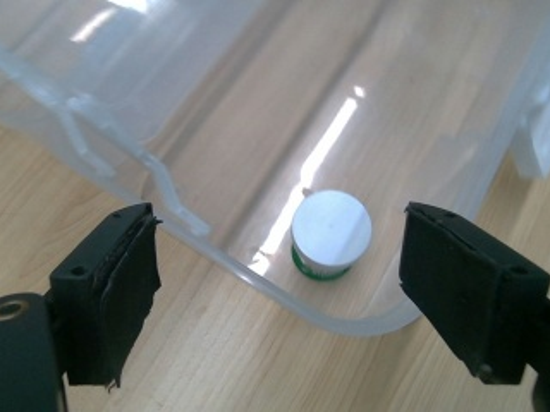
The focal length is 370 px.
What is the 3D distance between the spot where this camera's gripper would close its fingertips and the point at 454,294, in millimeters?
51

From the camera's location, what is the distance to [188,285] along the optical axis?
240 mm

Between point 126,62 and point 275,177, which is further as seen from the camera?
point 126,62

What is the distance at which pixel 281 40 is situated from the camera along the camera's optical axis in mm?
303

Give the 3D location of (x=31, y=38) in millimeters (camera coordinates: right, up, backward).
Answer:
(-220, 152, -317)

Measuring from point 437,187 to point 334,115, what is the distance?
8.6 cm

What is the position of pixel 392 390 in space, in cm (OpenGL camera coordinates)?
(6.6, -10.4, -21.6)

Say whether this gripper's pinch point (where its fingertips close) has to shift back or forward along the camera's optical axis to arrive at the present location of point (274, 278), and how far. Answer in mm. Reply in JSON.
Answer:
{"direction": "forward", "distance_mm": 126}

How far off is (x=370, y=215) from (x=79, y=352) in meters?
0.21

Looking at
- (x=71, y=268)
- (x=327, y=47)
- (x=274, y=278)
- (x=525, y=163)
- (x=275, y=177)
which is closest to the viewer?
(x=71, y=268)

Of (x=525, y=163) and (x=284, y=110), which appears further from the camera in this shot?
(x=284, y=110)

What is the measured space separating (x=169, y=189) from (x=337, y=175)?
0.391 ft

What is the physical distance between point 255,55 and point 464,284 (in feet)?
0.86

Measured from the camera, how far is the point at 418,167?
26.2 cm

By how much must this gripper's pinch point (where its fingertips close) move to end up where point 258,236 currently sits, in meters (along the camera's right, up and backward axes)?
(-0.010, -0.013, -0.136)

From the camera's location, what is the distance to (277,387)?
0.714ft

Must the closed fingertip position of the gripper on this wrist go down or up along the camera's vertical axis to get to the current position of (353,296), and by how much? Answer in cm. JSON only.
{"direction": "down", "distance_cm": 4.8}

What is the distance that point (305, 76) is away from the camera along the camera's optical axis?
0.29m

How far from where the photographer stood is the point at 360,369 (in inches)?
8.66

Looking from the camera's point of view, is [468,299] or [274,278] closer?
[468,299]

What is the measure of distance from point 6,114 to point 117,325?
30.9cm

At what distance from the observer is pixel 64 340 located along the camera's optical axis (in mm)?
67

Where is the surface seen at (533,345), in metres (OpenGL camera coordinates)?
(0.049, -0.027, -0.075)

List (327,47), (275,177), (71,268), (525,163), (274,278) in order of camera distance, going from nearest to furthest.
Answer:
1. (71,268)
2. (525,163)
3. (274,278)
4. (275,177)
5. (327,47)

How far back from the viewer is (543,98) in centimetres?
19.8

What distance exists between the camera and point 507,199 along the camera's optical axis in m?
0.25

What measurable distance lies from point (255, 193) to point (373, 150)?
8.8 cm
